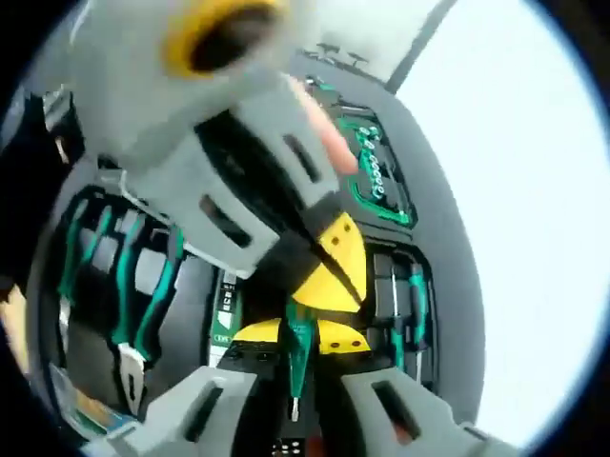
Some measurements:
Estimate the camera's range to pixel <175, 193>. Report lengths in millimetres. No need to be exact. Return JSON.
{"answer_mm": 61}
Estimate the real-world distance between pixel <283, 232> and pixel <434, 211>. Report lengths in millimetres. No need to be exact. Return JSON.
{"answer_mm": 275}
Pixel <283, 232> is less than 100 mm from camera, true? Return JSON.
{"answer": true}
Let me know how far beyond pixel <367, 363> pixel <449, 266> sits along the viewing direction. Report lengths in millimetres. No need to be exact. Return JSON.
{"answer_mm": 151}
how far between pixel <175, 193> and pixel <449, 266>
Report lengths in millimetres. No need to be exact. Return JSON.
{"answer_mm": 289}
